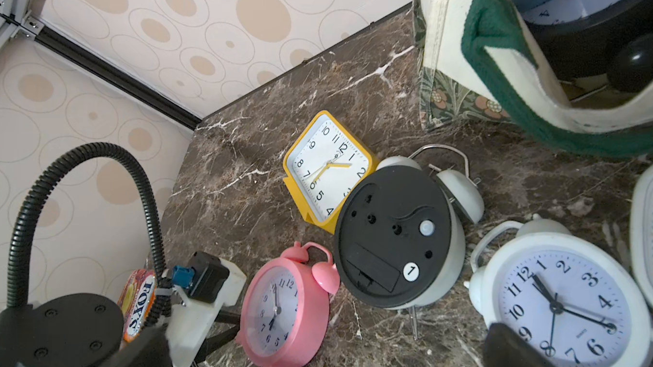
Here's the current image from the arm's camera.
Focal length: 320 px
### Starting above the pink alarm clock at column 285, row 304, does the gripper need to move right in the image to reach the white clock at column 553, row 288?
Yes

### To correct an aim that landed on the white clock at column 553, row 288 when the pink alarm clock at column 285, row 304 was the target, which way in the image should it move, right or left?
Left

### Which half, bottom or top, does the canvas bag at column 485, row 73 occupy after the frame is given a three-quarter turn clockwise?
Top

### First claim: the white clock at column 553, row 288 is nearer the camera than the pink alarm clock at column 285, row 304. Second claim: the pink alarm clock at column 285, row 304 is nearer the camera than the white clock at column 553, row 288. Which is true, the second claim or the first claim?
The first claim

